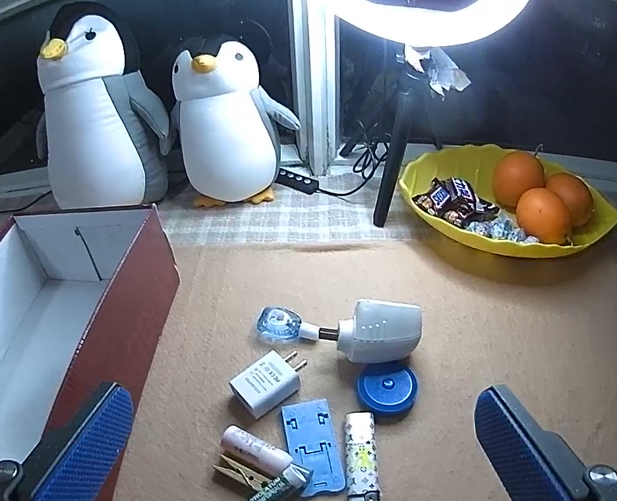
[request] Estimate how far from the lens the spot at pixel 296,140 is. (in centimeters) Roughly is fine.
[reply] 60 cm.
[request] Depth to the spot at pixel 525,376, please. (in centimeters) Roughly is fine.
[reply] 32 cm.
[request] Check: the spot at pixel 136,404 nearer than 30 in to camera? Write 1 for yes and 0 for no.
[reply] 1
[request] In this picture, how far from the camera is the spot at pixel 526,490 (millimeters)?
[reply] 71 mm.
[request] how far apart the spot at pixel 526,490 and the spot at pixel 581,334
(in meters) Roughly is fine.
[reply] 0.36 m.
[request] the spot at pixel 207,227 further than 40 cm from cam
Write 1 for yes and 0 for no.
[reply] 1
